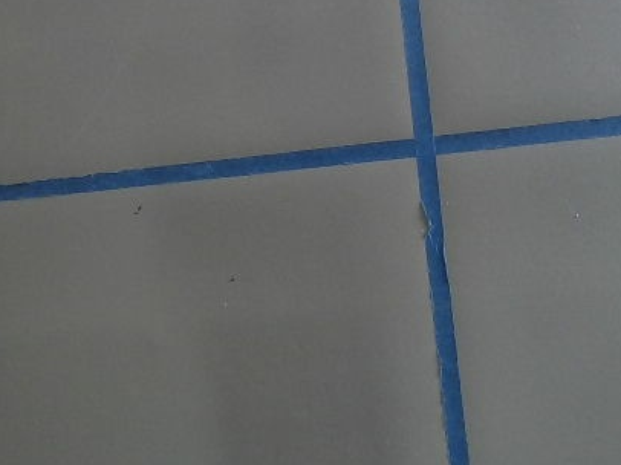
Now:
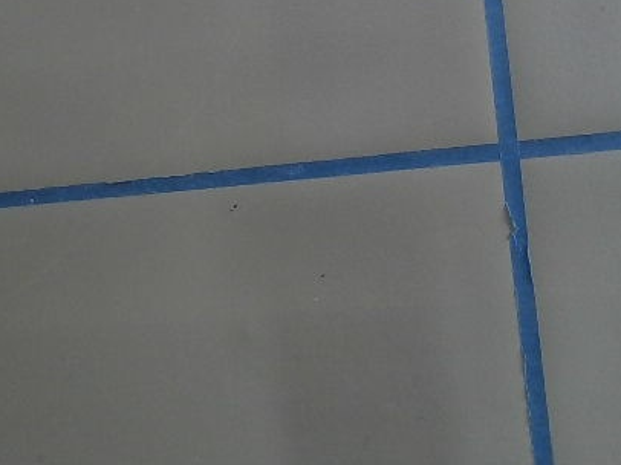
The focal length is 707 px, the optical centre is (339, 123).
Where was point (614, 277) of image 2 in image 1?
[530, 276]
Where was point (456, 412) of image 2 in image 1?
[371, 418]
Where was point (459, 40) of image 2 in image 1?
[373, 31]
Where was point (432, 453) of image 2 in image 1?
[346, 461]
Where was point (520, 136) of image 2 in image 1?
[436, 132]
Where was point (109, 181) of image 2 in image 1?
[5, 182]
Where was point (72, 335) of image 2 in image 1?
out of view
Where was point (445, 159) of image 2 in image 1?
[359, 156]
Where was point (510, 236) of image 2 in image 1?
[425, 235]
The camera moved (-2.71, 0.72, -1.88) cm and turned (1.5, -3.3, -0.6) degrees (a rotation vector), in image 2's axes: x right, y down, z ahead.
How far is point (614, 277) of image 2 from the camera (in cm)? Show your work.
Same point in image 1: (530, 276)
Lens distortion: small
Corrected for the turn = (530, 276) rotated by (-1.5, 3.3, 0.6) degrees = (574, 301)
Disparity in x = 574 − 614 = -40 px
Pixels from centre = 574 − 339 = 235 px
Depth = (focal length × move right − pixels from centre × move ahead) ÷ disparity = (707 × (-2.71) − 235 × (-1.88)) ÷ (-40) = (-1915.97 − (-441.8)) ÷ (-40) = -1474.17 ÷ (-40) = 36.9 cm
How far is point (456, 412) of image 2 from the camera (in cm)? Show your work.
Same point in image 1: (371, 418)
Lens distortion: small
Corrected for the turn = (371, 418) rotated by (-1.5, 3.3, 0.6) degrees = (409, 442)
Disparity in x = 409 − 456 = -47 px
Pixels from centre = 409 − 339 = 70 px
Depth = (focal length × move right − pixels from centre × move ahead) ÷ disparity = (707 × (-2.71) − 70 × (-1.88)) ÷ (-47) = (-1915.97 − (-131.6)) ÷ (-47) = -1784.37 ÷ (-47) = 38.0 cm
